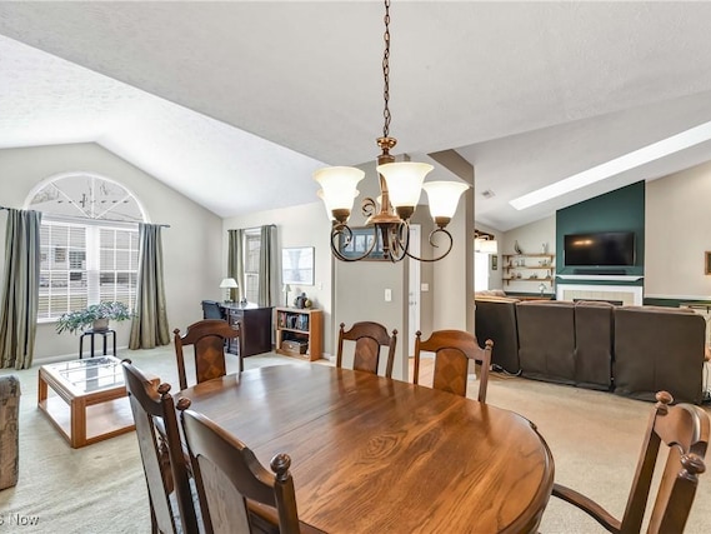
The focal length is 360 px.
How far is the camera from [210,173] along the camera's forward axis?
5493 millimetres

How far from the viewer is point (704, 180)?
6.69 metres

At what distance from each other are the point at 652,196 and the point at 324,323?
717cm

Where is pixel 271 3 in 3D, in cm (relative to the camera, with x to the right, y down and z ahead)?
(-35, -112, 154)

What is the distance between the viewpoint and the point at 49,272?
5.37m

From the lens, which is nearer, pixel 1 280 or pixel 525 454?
pixel 525 454

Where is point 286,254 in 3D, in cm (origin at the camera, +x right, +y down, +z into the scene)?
(-115, -21, 611)

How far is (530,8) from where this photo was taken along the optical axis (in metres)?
1.49

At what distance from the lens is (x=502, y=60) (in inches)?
73.0

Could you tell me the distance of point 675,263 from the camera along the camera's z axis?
6.91m

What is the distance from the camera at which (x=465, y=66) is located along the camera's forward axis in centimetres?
192

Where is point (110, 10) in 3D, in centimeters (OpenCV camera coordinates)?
(-107, -112, 161)

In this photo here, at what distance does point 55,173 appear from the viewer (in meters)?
5.30

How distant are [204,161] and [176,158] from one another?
45 cm

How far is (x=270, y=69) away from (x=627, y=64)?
1.90 m

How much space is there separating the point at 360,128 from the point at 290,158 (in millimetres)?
1976

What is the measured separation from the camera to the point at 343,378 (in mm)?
2051

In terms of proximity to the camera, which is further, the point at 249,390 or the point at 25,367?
the point at 25,367

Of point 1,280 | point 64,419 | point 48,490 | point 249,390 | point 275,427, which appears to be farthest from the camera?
point 1,280

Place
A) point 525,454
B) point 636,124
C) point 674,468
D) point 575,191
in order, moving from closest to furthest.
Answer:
point 674,468 → point 525,454 → point 636,124 → point 575,191

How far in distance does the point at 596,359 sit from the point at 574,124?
2.52 m

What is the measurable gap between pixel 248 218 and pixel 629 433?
6.17 m
